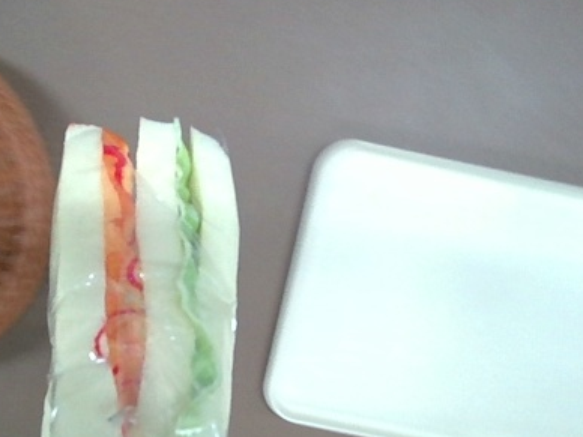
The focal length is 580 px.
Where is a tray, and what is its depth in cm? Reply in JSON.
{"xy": [489, 310], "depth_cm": 53.1}
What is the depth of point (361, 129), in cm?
51.1
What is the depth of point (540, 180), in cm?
51.1
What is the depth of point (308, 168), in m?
0.518
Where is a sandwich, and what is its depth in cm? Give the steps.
Location: (135, 332)
Opposite edges: (52, 356), (229, 366)
Size in the image = √((229 - 52)² + (366 - 356)²) = 177 px
Physical size ≈ 3.7 cm
Distance = focal length · physical size / size in the image = 580 · 3.7 / 177 = 12.1 cm
